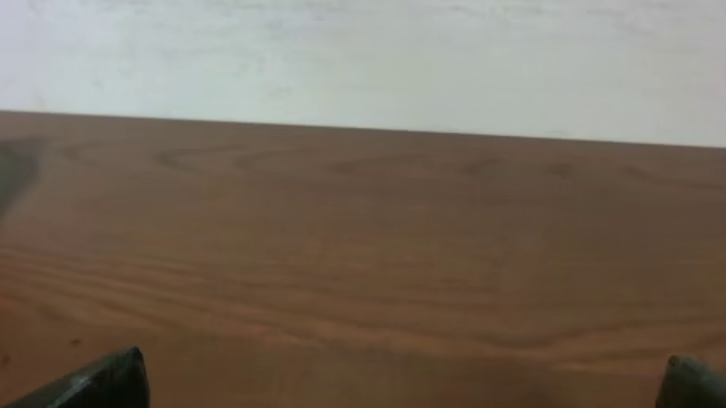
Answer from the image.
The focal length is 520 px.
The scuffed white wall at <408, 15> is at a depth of 55.3 centimetres.
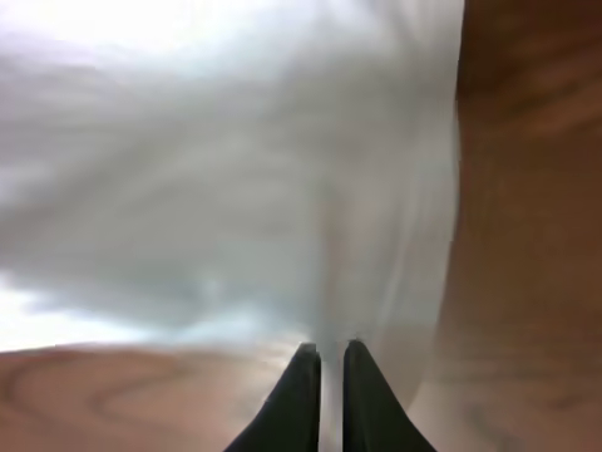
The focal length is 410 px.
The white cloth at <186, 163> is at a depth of 29.1 centimetres.
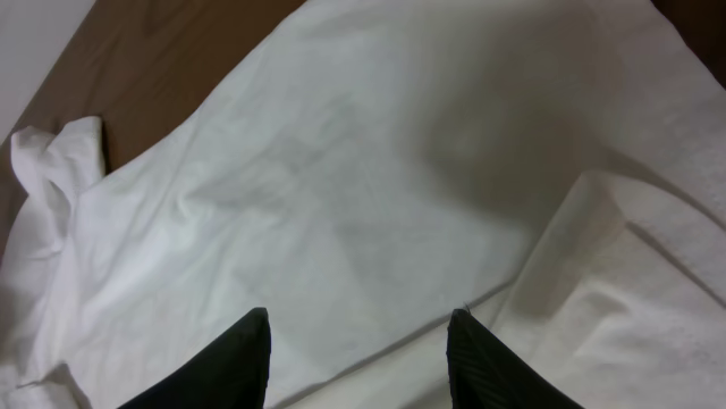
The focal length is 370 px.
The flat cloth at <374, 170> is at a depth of 18.7 centimetres.
